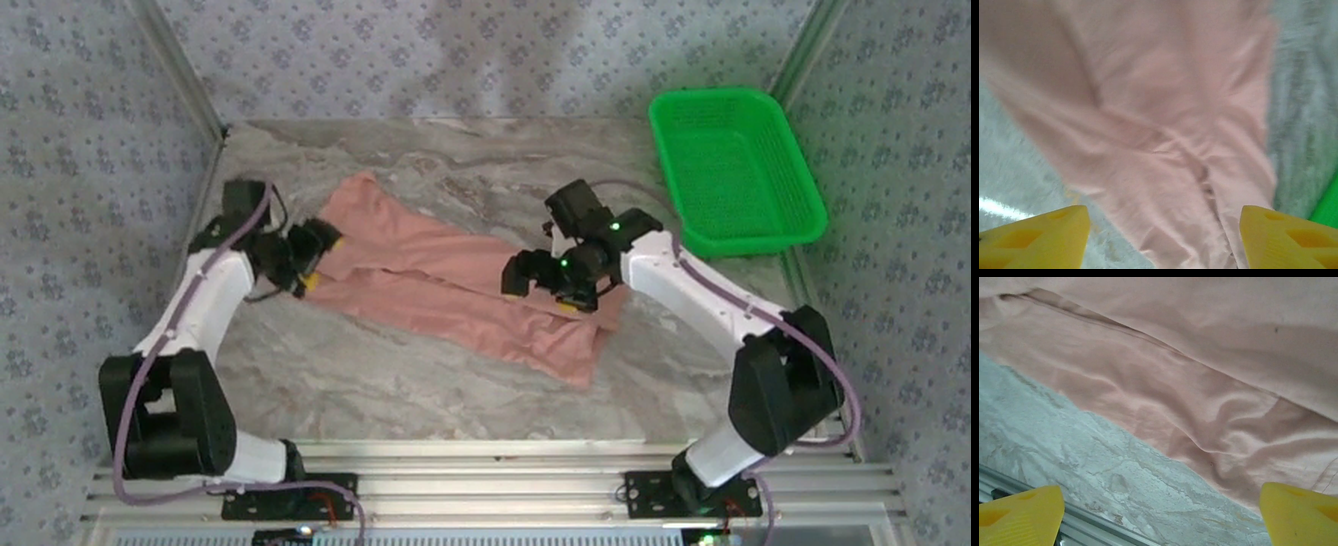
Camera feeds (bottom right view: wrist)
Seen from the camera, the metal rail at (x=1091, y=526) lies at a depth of 13.7 inches.
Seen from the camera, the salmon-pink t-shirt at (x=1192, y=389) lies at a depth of 7.7 inches.
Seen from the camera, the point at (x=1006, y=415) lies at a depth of 14.4 inches.
